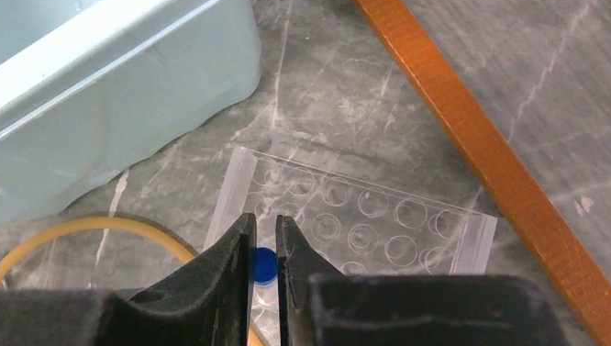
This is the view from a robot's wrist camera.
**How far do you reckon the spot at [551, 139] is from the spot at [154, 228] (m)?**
Looks like 0.233 m.

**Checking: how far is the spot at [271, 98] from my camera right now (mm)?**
Estimated at 243 mm.

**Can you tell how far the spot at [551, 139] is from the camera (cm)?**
That's 22.6 cm.

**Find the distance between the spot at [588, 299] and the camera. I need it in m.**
Roughly 0.193 m.

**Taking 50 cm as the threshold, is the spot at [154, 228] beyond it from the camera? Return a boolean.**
false

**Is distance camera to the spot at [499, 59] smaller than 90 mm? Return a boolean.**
false

